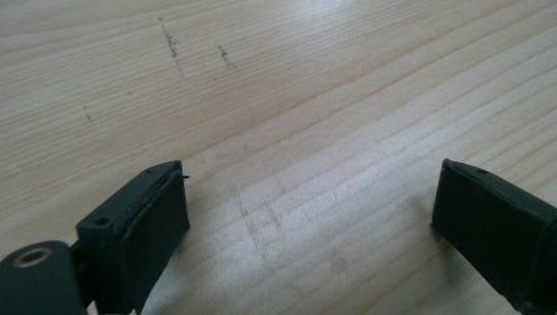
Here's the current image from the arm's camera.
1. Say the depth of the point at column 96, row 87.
~12.7 centimeters
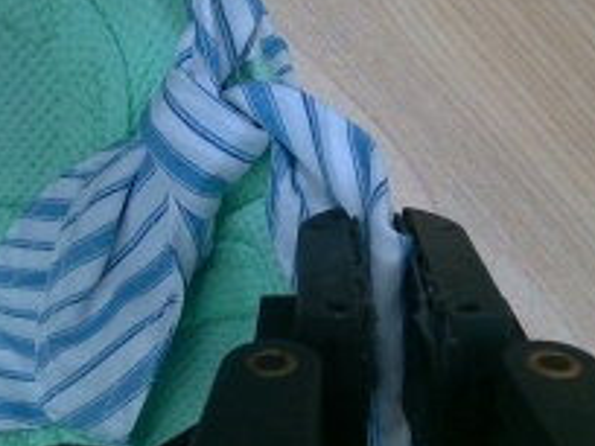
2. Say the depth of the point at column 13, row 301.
~13.5 centimeters
